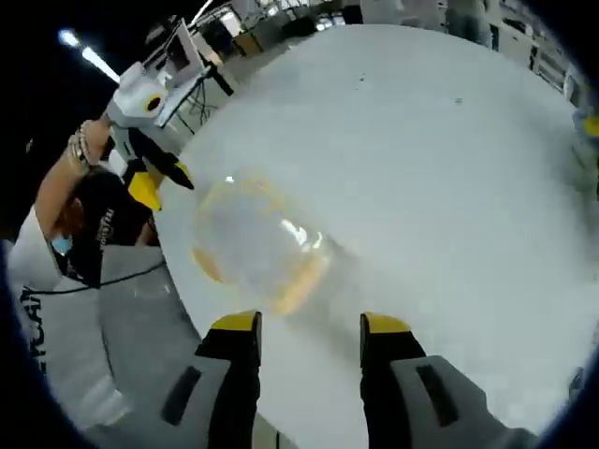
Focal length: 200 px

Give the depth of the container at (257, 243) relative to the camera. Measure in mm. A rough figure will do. 285mm.
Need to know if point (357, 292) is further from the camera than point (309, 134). no
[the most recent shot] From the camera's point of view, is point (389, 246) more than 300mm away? no
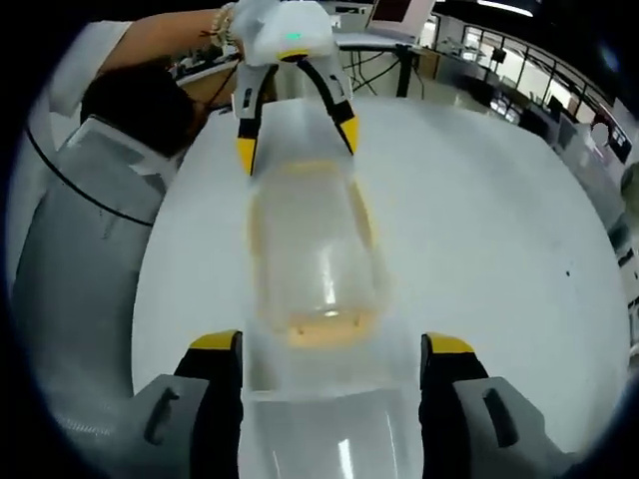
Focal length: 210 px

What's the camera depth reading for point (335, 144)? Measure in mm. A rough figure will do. About 287mm from the camera.
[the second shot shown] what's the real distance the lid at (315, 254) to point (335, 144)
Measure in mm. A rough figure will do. Looks like 184mm.
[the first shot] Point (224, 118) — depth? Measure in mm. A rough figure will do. Approximately 515mm.
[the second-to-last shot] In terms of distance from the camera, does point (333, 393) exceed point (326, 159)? no
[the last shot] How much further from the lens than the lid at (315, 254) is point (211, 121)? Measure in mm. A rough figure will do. Roughly 184mm farther from the camera.
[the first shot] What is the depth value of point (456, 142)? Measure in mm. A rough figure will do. Close to 212mm.
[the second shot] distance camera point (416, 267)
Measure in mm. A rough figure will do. Estimated at 184mm.
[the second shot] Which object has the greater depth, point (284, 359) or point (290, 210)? Farther: point (290, 210)
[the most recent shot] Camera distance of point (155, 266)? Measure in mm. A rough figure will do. Depth: 187mm.
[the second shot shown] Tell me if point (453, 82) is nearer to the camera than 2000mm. no
